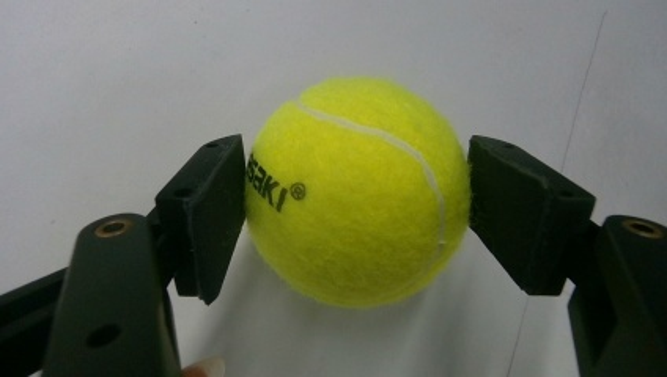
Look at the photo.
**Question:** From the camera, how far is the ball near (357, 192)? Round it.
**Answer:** 0.07 meters

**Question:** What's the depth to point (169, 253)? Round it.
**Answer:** 0.07 meters

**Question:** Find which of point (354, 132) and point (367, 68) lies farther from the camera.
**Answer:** point (367, 68)

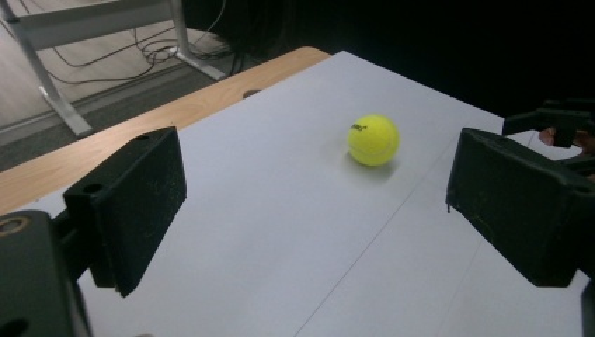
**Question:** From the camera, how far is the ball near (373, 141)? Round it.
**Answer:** 0.37 meters

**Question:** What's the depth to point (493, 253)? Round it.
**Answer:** 0.33 meters

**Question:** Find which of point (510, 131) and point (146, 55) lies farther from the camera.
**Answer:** point (146, 55)

